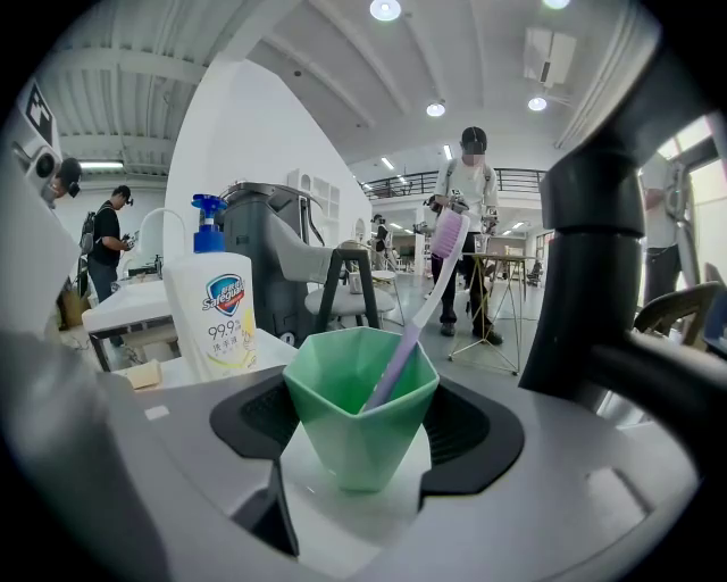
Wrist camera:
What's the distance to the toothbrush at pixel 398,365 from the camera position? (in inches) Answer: Approx. 3in
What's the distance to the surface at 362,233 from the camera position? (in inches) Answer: Approx. 159in
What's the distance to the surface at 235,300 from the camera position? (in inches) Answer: Approx. 6in
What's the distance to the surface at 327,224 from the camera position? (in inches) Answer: Approx. 114in
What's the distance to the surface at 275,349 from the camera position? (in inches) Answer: Approx. 9in
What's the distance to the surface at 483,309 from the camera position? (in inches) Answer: Approx. 45in
